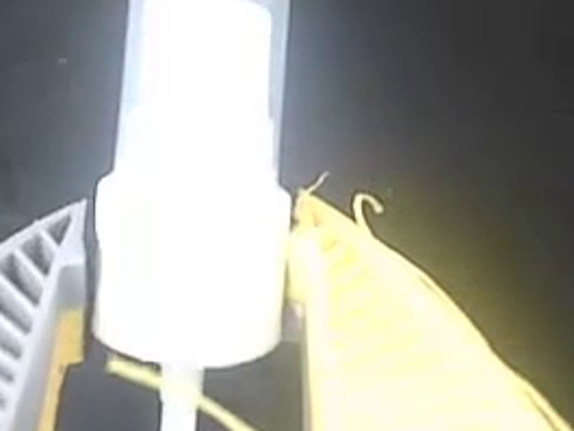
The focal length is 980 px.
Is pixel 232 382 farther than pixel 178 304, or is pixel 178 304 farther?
pixel 232 382

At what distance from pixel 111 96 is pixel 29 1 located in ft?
0.092

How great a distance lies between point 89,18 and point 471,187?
93mm

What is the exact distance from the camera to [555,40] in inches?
8.86

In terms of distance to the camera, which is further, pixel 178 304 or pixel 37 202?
pixel 37 202

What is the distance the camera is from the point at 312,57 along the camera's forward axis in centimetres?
21.9

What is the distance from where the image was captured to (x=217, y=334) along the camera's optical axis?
4.74 inches

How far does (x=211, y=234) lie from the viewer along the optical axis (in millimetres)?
118

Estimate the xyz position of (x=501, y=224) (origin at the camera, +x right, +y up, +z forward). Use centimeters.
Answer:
(4.8, -0.2, 22.7)

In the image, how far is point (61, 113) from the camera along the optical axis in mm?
215

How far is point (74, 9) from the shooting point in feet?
0.698

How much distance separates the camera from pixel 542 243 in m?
0.229

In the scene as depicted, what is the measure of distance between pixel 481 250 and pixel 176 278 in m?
0.123

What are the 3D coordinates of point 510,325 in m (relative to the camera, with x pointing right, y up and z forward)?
(0.049, -0.024, 0.229)

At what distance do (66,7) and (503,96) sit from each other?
0.329ft

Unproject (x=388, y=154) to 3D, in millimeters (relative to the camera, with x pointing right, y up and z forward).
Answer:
(23, 14, 223)

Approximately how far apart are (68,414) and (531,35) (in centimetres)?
13.3

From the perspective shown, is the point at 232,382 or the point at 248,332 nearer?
the point at 248,332

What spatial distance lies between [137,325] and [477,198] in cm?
12.3

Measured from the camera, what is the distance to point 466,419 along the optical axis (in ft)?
0.314

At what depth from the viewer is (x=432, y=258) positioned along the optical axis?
226 mm
